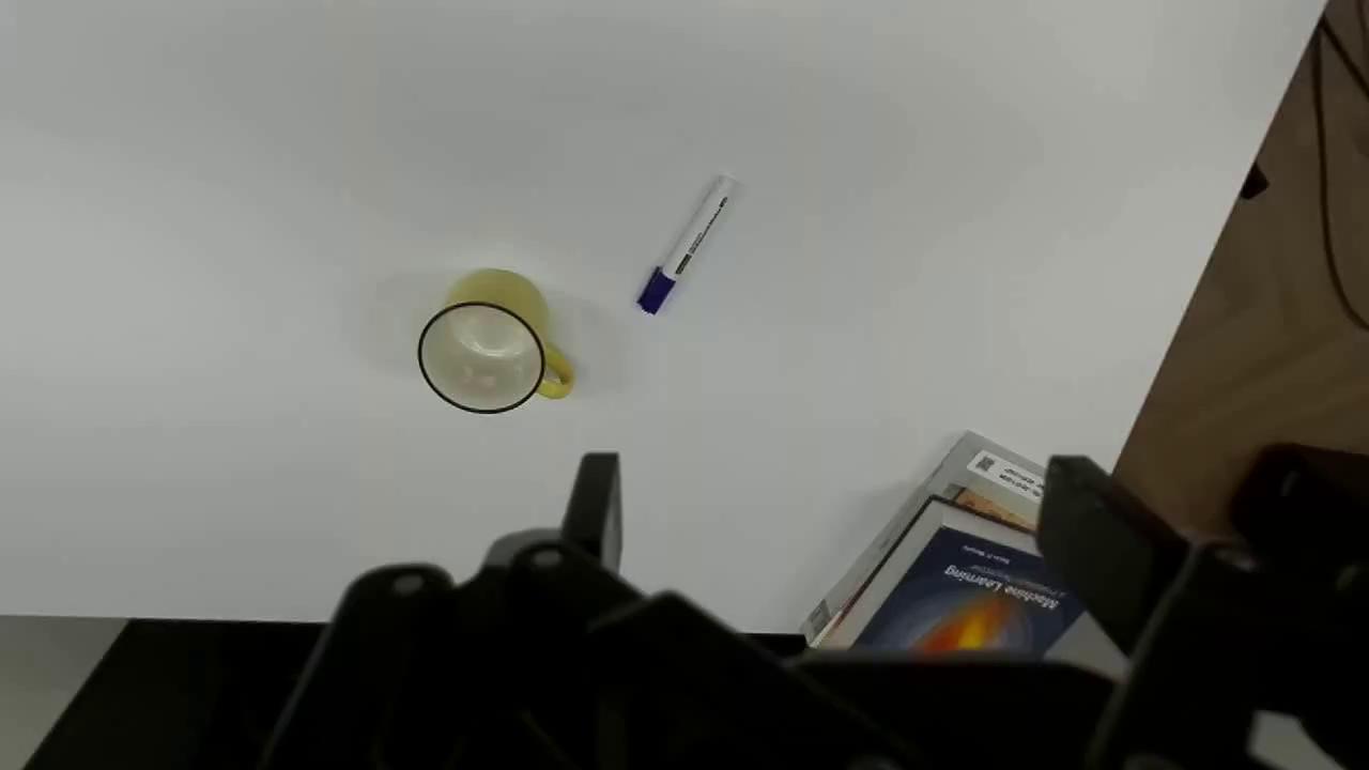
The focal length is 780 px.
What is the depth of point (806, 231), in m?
0.661
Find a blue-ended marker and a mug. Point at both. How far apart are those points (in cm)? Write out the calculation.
Blue-ended marker: at (667, 274), depth ~ 65.9 cm
Mug: at (487, 351), depth ~ 67.9 cm
Difference across the image ~ 16.9 cm
Depth difference = 67.9 - 65.9 = 2.0 cm
Total distance = sqrt(difference across the image**2 + depth difference**2) = sqrt(16.9**2 + 2.0**2) = 17.0 cm
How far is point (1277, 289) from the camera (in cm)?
179.1
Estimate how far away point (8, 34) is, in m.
0.543
